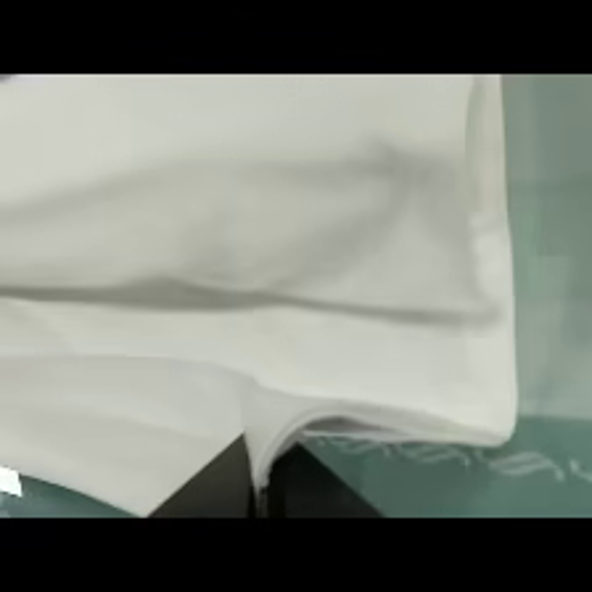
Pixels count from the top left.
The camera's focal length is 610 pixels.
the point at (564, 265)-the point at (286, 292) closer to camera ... the point at (564, 265)
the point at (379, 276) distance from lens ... 25.4 cm
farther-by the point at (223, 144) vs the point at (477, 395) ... 4.1 cm
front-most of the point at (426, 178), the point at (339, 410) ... the point at (426, 178)
